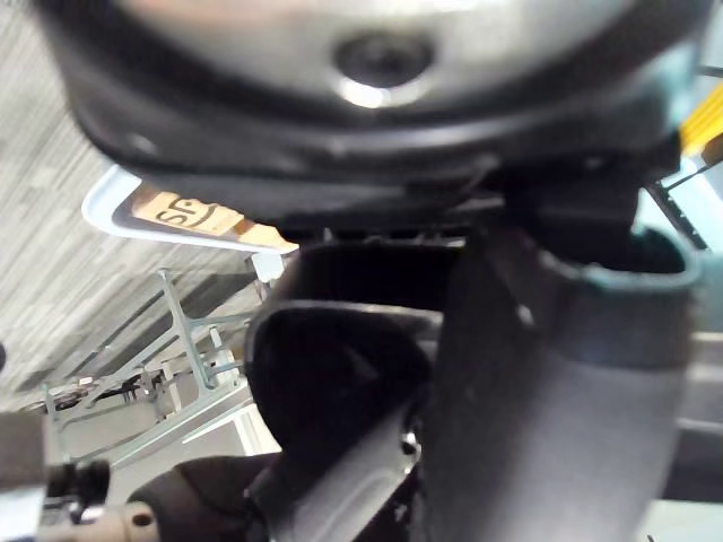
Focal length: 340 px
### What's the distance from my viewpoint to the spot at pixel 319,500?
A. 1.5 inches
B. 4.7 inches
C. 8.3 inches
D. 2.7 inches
B

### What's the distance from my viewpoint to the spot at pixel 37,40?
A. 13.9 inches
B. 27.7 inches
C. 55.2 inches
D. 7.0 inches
B

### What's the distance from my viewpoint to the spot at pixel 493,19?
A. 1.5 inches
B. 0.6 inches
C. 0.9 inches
A

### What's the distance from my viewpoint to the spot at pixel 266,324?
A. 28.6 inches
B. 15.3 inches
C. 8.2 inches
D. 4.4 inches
D

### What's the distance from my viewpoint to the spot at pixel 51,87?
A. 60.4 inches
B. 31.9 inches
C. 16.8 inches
B

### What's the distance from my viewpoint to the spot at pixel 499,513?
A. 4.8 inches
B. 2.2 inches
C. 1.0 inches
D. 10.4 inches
B

